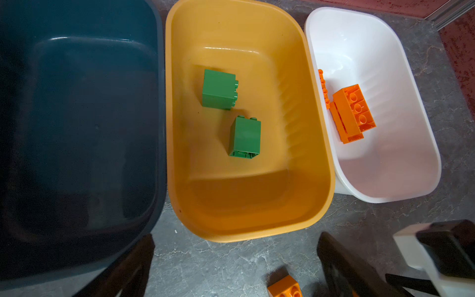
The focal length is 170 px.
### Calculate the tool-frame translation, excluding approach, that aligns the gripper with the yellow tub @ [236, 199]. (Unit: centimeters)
It's 0.3cm to the right and 5.9cm down.

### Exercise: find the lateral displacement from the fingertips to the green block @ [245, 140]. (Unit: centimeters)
Just about 1.3cm to the right.

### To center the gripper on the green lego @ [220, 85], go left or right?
Left, as far as I can tell.

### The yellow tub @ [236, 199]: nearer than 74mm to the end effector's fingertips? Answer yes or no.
No.

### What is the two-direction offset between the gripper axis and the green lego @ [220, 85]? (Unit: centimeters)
Move 1.6cm to the left and 6.0cm up.

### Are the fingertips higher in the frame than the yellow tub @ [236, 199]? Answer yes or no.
No.

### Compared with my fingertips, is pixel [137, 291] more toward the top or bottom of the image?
Pixel [137, 291] is closer to the bottom edge than the fingertips.

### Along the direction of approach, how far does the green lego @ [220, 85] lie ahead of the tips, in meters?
Roughly 0.151m ahead of the tips.

